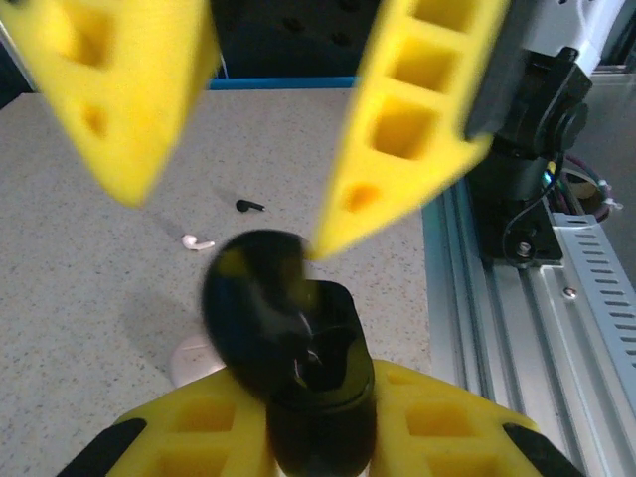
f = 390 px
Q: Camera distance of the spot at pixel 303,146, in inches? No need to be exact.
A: 20 in
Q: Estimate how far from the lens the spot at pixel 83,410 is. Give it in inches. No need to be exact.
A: 11 in
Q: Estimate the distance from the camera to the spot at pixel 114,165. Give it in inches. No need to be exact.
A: 3 in
